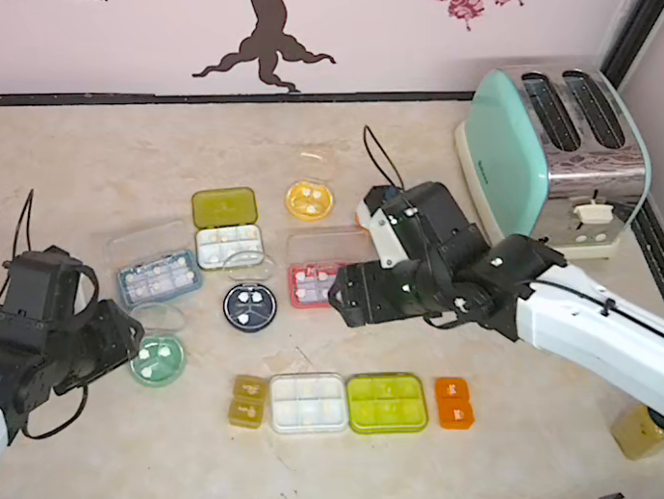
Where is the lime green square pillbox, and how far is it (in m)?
(380, 404), 0.878 m
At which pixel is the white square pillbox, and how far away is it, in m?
(300, 404), 0.875 m
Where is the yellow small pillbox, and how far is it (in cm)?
(247, 407), 86.3 cm
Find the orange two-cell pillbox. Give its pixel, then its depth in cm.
(453, 393), 88.6 cm
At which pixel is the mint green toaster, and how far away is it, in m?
(545, 155), 0.912 m
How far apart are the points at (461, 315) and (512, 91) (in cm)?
48.1
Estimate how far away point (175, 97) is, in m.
1.256
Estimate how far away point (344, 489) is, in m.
0.828
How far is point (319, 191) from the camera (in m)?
1.093
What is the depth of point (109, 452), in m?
0.855
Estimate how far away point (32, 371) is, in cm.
57.0
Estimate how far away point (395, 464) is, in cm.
84.8
